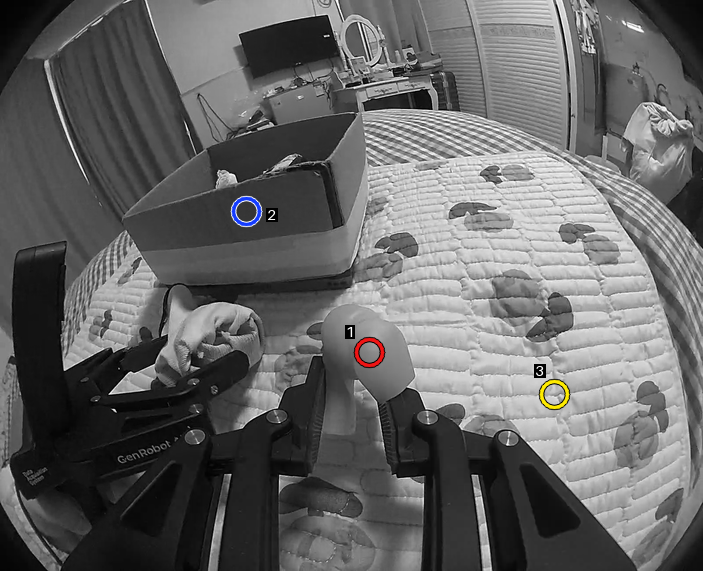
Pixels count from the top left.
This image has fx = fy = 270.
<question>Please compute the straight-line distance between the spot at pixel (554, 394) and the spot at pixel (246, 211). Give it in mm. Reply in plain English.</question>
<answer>The spot at pixel (246, 211) lies at a distance from the spot at pixel (554, 394) of about 235 millimetres.</answer>
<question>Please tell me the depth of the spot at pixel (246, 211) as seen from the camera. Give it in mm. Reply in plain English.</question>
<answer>From the lens, the spot at pixel (246, 211) is about 170 millimetres away.</answer>
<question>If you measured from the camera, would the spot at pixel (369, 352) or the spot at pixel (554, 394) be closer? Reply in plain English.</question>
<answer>Between the spot at pixel (369, 352) and the spot at pixel (554, 394), the one that comes first in depth is the spot at pixel (369, 352).</answer>
